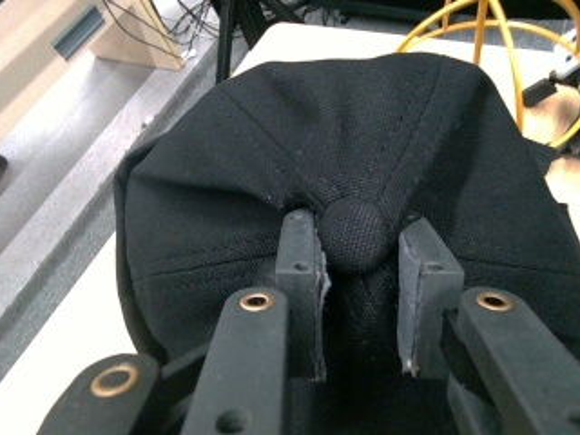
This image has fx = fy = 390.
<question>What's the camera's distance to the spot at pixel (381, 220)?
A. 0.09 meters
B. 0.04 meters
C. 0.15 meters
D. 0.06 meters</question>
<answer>A</answer>
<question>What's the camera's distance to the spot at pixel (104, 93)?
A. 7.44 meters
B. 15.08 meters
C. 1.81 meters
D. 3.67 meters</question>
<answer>C</answer>
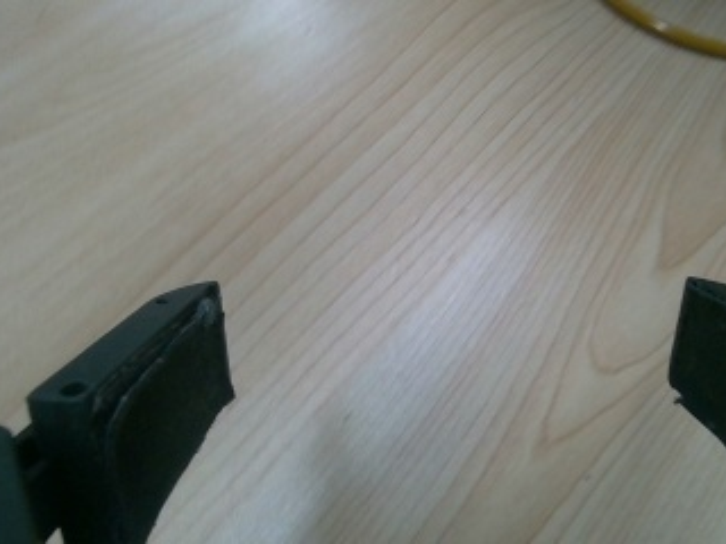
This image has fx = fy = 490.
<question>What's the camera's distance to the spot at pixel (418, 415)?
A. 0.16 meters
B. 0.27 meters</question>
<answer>A</answer>
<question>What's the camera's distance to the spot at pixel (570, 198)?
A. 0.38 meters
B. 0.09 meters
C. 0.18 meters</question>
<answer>C</answer>
